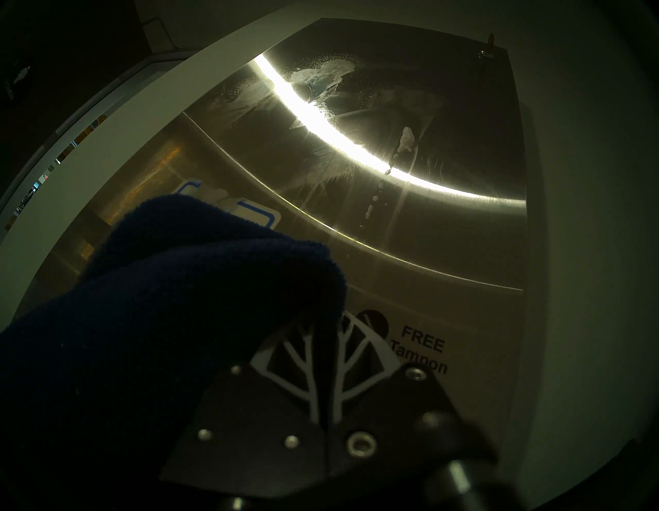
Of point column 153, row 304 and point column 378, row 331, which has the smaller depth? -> Point column 153, row 304.
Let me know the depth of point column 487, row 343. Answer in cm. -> About 10 centimetres.
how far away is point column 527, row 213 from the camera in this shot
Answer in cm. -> About 14 centimetres.
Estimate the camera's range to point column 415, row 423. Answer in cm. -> About 5 centimetres.
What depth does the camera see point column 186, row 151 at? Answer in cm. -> About 19 centimetres.
